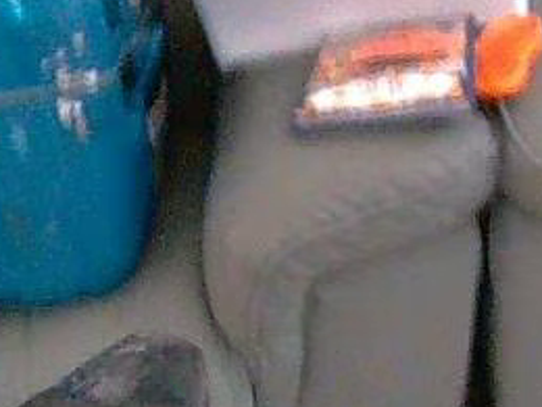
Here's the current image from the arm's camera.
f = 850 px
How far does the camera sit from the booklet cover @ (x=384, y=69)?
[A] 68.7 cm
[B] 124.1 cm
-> [A]
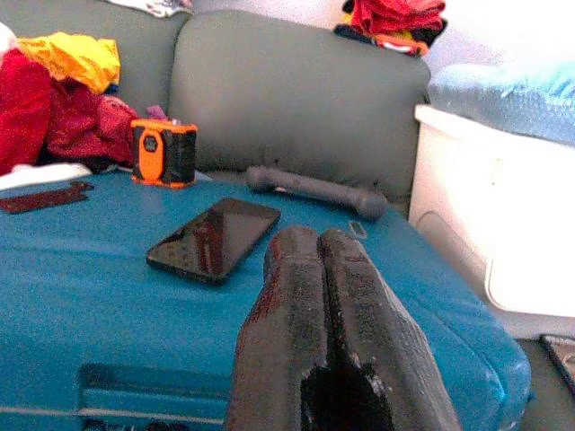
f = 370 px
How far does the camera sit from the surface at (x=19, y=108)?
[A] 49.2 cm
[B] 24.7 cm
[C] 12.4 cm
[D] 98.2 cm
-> [A]
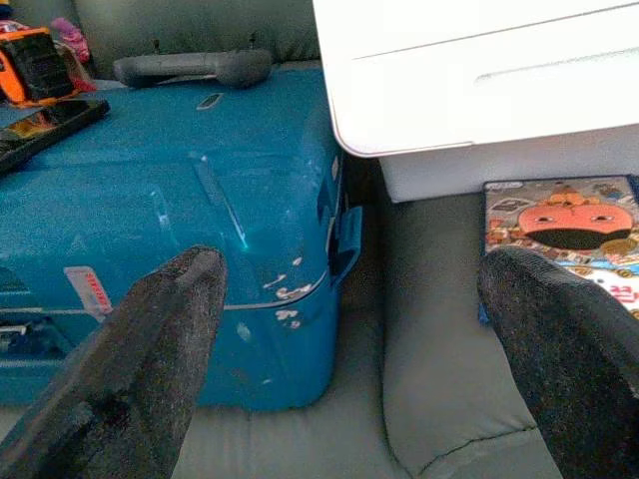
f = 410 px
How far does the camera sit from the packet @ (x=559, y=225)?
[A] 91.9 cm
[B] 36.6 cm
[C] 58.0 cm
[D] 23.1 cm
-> [B]
